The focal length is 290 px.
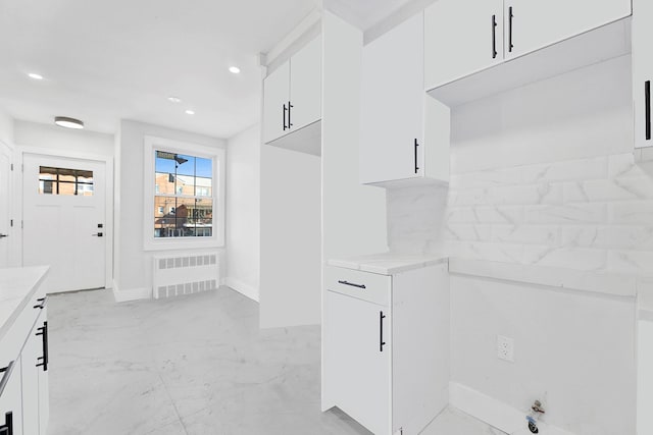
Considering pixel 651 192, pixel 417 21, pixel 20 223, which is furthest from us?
pixel 20 223

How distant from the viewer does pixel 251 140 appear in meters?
4.36

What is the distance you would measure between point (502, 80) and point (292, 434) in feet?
6.91

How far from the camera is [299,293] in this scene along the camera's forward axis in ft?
9.82

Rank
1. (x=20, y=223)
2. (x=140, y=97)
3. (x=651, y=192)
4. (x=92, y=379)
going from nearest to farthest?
(x=651, y=192) → (x=92, y=379) → (x=140, y=97) → (x=20, y=223)

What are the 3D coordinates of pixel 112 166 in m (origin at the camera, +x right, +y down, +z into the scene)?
(-3.48, -0.83, 4.77)

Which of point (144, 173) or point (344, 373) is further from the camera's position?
point (144, 173)

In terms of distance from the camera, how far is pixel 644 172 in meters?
1.21

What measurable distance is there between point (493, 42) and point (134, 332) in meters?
3.63

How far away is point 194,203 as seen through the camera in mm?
4871

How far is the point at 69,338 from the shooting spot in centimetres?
270

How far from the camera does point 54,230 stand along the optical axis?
14.2ft

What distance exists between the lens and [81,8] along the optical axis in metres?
2.06

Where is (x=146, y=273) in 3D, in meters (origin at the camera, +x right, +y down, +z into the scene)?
(-2.60, 0.81, 4.23)

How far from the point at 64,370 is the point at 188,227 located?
288cm

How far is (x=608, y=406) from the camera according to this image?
1.27m

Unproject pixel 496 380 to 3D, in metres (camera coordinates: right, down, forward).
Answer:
(0.92, 0.89, 1.59)

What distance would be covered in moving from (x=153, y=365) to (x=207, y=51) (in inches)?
103

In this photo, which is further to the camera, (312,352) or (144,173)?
(144,173)

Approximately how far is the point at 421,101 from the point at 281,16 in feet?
4.52

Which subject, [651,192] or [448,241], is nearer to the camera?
[651,192]

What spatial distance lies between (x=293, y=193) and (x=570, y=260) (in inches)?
85.6

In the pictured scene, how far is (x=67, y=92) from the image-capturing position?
3270 millimetres
